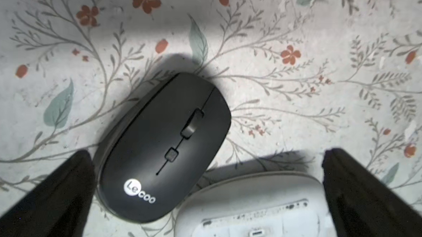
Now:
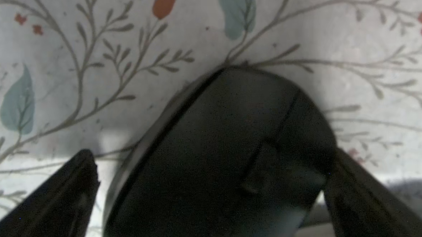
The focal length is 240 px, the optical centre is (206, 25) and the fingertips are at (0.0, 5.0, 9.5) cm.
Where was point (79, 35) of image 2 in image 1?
[111, 61]
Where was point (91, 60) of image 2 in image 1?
[115, 76]
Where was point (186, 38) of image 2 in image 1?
[172, 64]
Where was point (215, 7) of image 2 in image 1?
[188, 47]
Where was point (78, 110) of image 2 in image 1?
[101, 109]
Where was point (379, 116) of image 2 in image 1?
[268, 105]
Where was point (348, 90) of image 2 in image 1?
[253, 91]
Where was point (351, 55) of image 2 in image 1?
[253, 72]
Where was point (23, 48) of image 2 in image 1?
[73, 69]
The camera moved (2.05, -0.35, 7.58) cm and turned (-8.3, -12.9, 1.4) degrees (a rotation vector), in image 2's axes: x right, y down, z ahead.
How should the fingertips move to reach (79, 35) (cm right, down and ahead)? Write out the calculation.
Same point in image 1: (111, 61)
Lens distortion: small
With the camera's turn undone = (111, 61) rotated by (8.3, 12.9, -1.4) degrees = (170, 26)
Shift in x = 170 - 79 = 91 px
Pixels from centre = 170 - 206 = -36 px
Depth = (focal length * move right - pixels from centre * move ahead) / shift = (240 * 2.05 - (-36) * 7.58) / 91 = (492 - (-272.88)) / 91 = 764.88 / 91 = 8.4 cm
Right of the camera = (x - centre x) * depth / focal length = (79 - 206) * 8.4 / 240 = -4.4 cm
Down from the camera = (y - centre y) * depth / focal length = (35 - 25) * 8.4 / 240 = 0.3 cm
Offset = (right, down, depth) - fingertips = (-4.4, 0.3, 8.4) - (0.0, 5.0, 9.5) = (-4.4, -4.7, -1.1) cm
Between the fingers? no
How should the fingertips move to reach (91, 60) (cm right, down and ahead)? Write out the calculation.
Same point in image 1: (115, 76)
Lens distortion: small
With the camera's turn undone = (115, 76) rotated by (8.3, 12.9, -1.4) degrees = (175, 40)
Shift in x = 175 - 91 = 84 px
Pixels from centre = 175 - 206 = -31 px
Depth = (focal length * move right - pixels from centre * move ahead) / shift = (240 * 2.05 - (-31) * 7.58) / 84 = (492 - (-234.98)) / 84 = 726.98 / 84 = 8.7 cm
Right of the camera = (x - centre x) * depth / focal length = (91 - 206) * 8.7 / 240 = -4.2 cm
Down from the camera = (y - centre y) * depth / focal length = (60 - 25) * 8.7 / 240 = 1.3 cm
Offset = (right, down, depth) - fingertips = (-4.2, 1.3, 8.7) - (0.0, 5.0, 9.5) = (-4.2, -3.7, -0.8) cm
Between the fingers? no
